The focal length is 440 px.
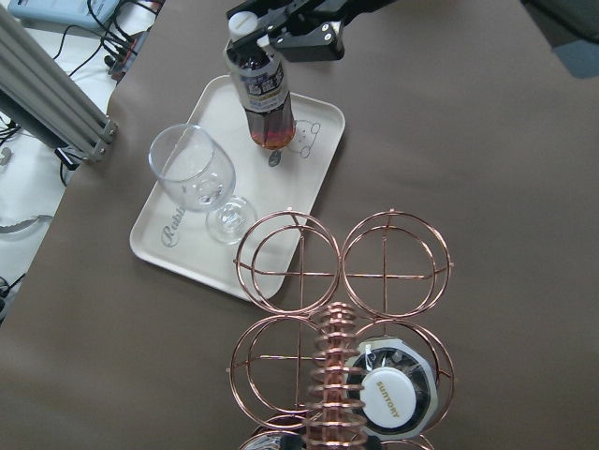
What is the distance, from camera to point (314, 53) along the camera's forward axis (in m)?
0.387

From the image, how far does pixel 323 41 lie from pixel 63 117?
0.362 meters

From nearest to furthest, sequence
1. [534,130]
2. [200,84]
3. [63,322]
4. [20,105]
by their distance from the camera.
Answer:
[20,105] < [63,322] < [534,130] < [200,84]

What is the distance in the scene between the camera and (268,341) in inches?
21.37

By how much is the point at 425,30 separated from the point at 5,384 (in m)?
0.774

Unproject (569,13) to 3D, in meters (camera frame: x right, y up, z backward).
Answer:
(0.172, 0.136, -0.275)

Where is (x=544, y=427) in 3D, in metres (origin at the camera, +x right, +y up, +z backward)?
(0.275, -0.224, -0.487)

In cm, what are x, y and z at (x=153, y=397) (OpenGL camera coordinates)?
(-17.8, -20.7, -53.2)

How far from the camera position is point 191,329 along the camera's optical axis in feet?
1.820

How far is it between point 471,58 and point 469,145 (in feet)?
0.489

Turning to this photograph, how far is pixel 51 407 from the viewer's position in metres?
0.536

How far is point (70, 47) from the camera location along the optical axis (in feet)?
2.888

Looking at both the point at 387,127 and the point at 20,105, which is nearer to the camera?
the point at 20,105

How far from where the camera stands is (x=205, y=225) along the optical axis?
1.959 ft

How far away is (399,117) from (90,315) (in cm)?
50.5

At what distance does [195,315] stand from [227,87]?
0.347 meters

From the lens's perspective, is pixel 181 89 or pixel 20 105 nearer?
pixel 20 105

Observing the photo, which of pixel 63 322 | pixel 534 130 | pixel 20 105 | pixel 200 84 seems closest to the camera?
pixel 20 105

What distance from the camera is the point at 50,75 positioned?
51.1cm

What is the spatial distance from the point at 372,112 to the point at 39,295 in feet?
1.736

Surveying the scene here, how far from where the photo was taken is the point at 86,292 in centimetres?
58.2

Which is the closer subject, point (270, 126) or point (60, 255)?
point (270, 126)

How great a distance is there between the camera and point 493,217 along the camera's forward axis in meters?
0.572
